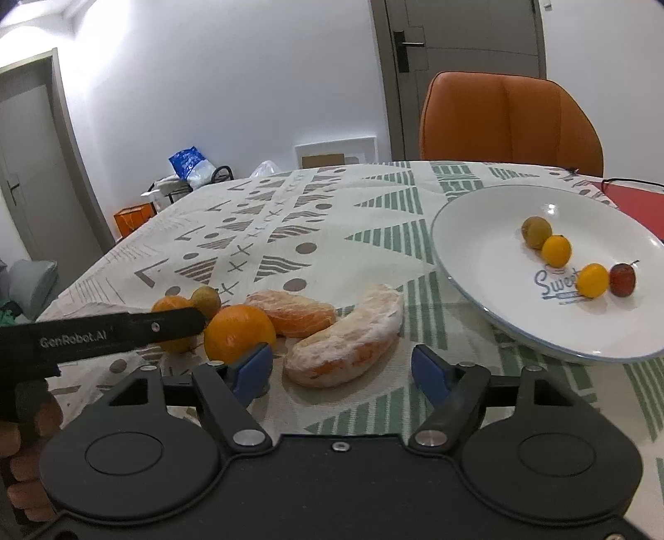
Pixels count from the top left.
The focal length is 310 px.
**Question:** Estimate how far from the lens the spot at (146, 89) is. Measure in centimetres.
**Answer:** Its depth is about 155.5 centimetres.

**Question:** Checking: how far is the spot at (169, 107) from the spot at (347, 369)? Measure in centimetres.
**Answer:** The distance is about 221.7 centimetres.

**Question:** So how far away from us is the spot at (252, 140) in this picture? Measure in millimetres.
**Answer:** I'd estimate 1708 millimetres.

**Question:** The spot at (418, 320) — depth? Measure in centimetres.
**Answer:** 19.1 centimetres.

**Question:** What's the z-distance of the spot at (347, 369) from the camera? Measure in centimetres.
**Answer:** 15.6 centimetres, roughly.

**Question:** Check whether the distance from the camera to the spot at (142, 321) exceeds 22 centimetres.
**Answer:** No

